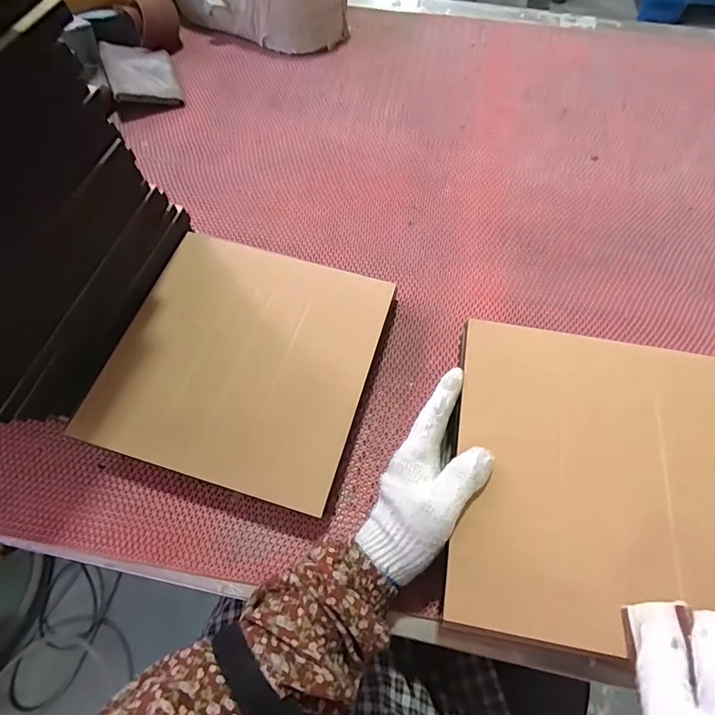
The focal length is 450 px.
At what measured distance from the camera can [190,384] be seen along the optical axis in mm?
424

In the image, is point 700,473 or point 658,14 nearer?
point 700,473

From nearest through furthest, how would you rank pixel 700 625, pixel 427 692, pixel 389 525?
1. pixel 700 625
2. pixel 389 525
3. pixel 427 692

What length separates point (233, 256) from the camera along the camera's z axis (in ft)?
1.580

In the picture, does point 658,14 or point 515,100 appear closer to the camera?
point 515,100

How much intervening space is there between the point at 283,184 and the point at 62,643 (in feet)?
3.410

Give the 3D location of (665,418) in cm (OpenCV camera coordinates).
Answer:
(25.1, 5.0, 36.9)

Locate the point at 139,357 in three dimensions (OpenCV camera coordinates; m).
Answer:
(-0.208, 0.000, 0.431)

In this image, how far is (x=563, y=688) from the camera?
43.9 centimetres

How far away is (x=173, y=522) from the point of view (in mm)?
408

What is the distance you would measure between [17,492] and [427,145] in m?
0.615

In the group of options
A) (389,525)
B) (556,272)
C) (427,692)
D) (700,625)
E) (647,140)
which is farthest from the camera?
(647,140)

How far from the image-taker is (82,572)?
102.8cm

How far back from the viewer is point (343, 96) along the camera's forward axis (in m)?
0.652

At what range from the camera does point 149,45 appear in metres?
0.651

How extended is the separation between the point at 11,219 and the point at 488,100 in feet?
2.011

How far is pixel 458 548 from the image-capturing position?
1.076 feet

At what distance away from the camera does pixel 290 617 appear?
311 millimetres

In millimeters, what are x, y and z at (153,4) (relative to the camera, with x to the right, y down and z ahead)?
(-287, -495, 634)

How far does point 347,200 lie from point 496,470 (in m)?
0.386

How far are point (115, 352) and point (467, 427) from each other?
1.101 ft

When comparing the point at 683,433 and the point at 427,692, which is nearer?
the point at 683,433

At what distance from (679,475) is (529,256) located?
0.934 feet
